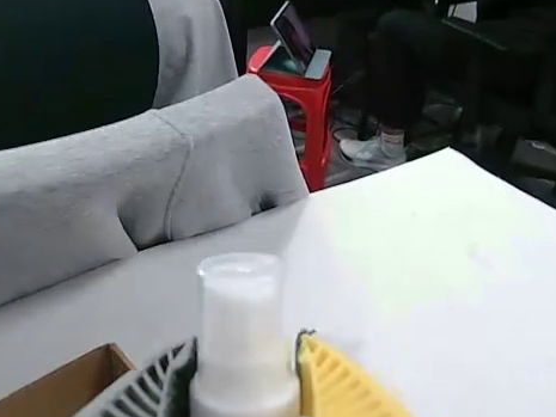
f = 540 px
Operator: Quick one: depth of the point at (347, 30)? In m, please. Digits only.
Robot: 2.03
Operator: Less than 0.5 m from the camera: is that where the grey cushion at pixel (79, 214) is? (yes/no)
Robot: Yes.
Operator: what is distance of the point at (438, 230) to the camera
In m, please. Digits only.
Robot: 0.61
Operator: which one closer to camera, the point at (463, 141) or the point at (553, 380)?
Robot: point at (553, 380)
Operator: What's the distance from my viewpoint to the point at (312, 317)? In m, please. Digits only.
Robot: 0.49
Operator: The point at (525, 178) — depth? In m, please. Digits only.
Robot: 2.05
